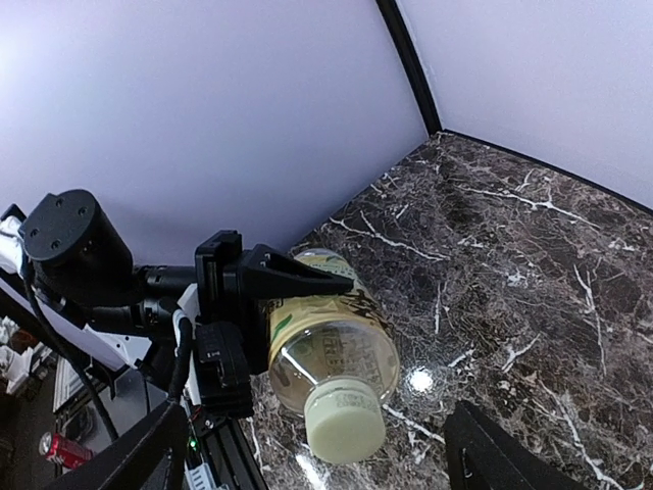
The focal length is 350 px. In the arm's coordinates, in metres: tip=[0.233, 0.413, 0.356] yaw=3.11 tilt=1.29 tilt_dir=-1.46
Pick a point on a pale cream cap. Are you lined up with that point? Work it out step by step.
Pale cream cap: at (345, 428)
Where the gripper would land if lowered vertically: (356, 445)
Offset right in the picture ≈ -0.002 m
Offset up in the picture ≈ 0.006 m
Picture right, in the arm's axes = (cos(yaw), sin(yaw)) = (cos(3.11), sin(3.11)) = (-1.000, 0.032)
Picture up, in the arm's axes = (-sin(yaw), cos(yaw)) = (-0.032, -1.000)
Move = offset right · picture right + offset up · picture up = -0.002 · (-1.000, 0.032) + 0.006 · (-0.032, -1.000) = (0.002, -0.006) m
Target = tip + move = (0.233, 0.413) + (0.002, -0.006) = (0.235, 0.407) m
Distance to move = √(0.002² + (-0.006)²) = 0.006 m
Lined up (within 0.02 m)? 0.006 < 0.02, so yes
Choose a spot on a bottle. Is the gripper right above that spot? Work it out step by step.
Bottle: at (334, 357)
Where the gripper would land if lowered vertically: (356, 445)
Offset right in the picture ≈ -0.009 m
Offset up in the picture ≈ 0.043 m
Picture right, in the arm's axes = (cos(yaw), sin(yaw)) = (cos(3.11), sin(3.11)) = (-1.000, 0.032)
Picture up, in the arm's axes = (-sin(yaw), cos(yaw)) = (-0.032, -1.000)
Move = offset right · picture right + offset up · picture up = -0.009 · (-1.000, 0.032) + 0.043 · (-0.032, -1.000) = (0.008, -0.043) m
Target = tip + move = (0.233, 0.413) + (0.008, -0.043) = (0.241, 0.370) m
Distance to move = √(0.008² + (-0.043)²) = 0.044 m
Lined up (within 0.02 m)? 0.044 ≥ 0.02, so no
